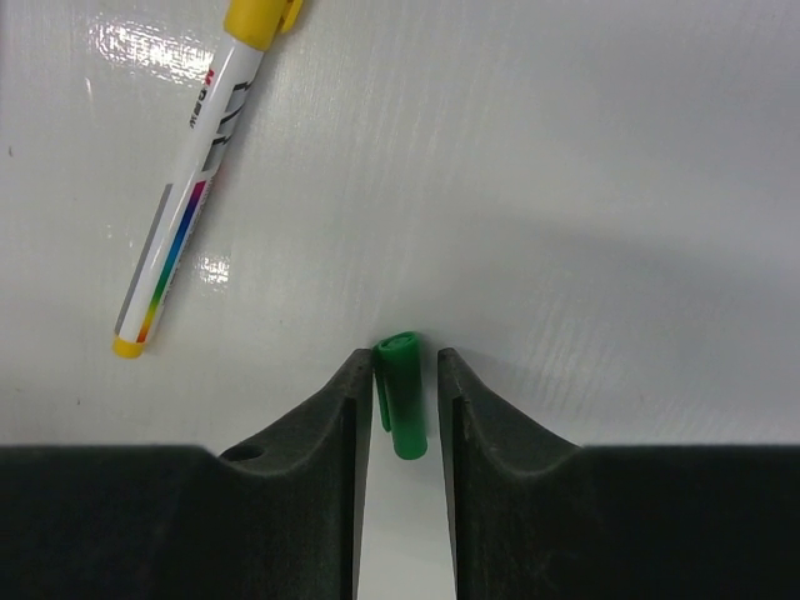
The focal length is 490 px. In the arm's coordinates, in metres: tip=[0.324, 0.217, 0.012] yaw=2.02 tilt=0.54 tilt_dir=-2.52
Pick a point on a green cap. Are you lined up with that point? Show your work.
Green cap: pixel (395, 356)
Where the gripper would land: (404, 358)
Error right in the picture ≈ -0.001 m
Error up in the picture ≈ 0.004 m
Picture right, in the arm's axes = (cos(yaw), sin(yaw)) = (cos(2.02), sin(2.02)) = (-0.434, 0.901)
Picture up, in the arm's axes = (-sin(yaw), cos(yaw)) = (-0.901, -0.434)
Move = error right · picture right + error up · picture up = -0.001 · (-0.434, 0.901) + 0.004 · (-0.901, -0.434) = (-0.003, -0.003) m
Goal = tip + move = (0.324, 0.217) + (-0.003, -0.003) = (0.321, 0.214) m
Distance to move = √((-0.003)² + (-0.003)²) = 0.004 m
Lined up (within 0.02 m)? 0.004 < 0.02, so yes
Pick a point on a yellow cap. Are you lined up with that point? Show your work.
Yellow cap: pixel (254, 21)
Where the gripper would land: (404, 358)
Error right in the picture ≈ -0.033 m
Error up in the picture ≈ 0.090 m
Picture right, in the arm's axes = (cos(yaw), sin(yaw)) = (cos(2.02), sin(2.02)) = (-0.434, 0.901)
Picture up, in the arm's axes = (-sin(yaw), cos(yaw)) = (-0.901, -0.434)
Move = error right · picture right + error up · picture up = -0.033 · (-0.434, 0.901) + 0.090 · (-0.901, -0.434) = (-0.067, -0.069) m
Goal = tip + move = (0.324, 0.217) + (-0.067, -0.069) = (0.257, 0.148) m
Distance to move = √((-0.067)² + (-0.069)²) = 0.096 m
Lined up (within 0.02 m)? 0.096 ≥ 0.02, so no
